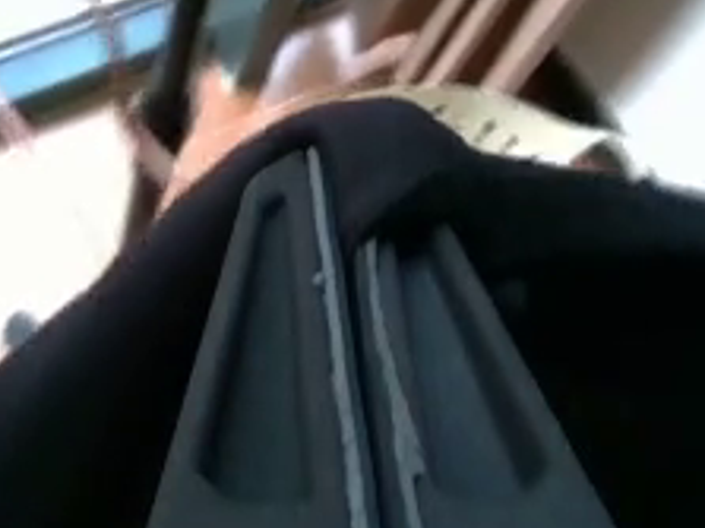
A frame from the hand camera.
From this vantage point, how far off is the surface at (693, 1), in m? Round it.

approx. 1.48 m

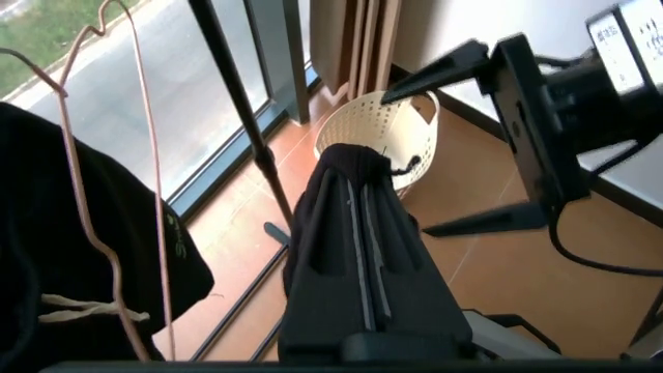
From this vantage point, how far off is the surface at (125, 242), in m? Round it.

approx. 0.48 m

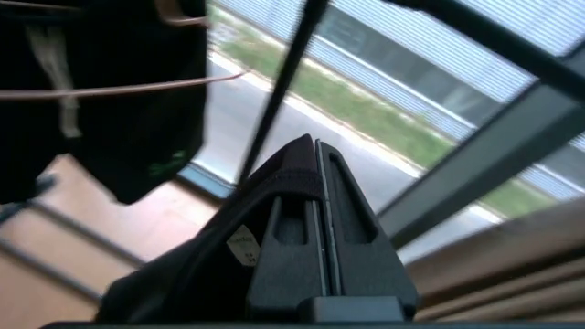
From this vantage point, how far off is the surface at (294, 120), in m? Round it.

approx. 1.19 m

